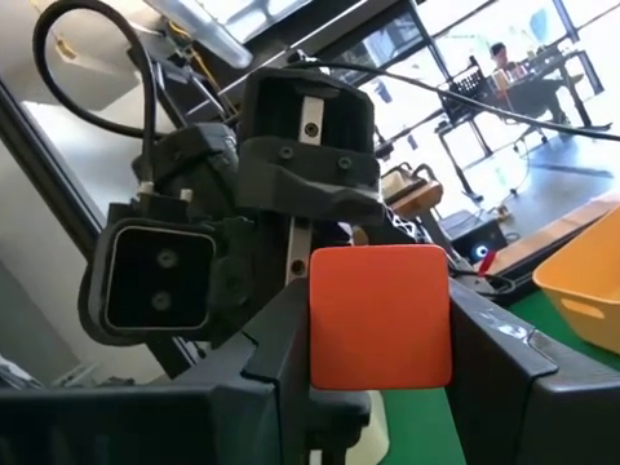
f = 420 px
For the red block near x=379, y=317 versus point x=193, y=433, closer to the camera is point x=193, y=433.
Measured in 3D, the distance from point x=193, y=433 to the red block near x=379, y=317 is fifty-seven millimetres.
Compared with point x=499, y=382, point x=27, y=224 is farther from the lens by three thousand seven hundred thirty-three millimetres.
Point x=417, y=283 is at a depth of ninety millimetres.
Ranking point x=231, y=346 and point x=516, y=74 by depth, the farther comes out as point x=516, y=74.
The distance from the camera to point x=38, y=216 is three thousand seven hundred ninety-four millimetres.
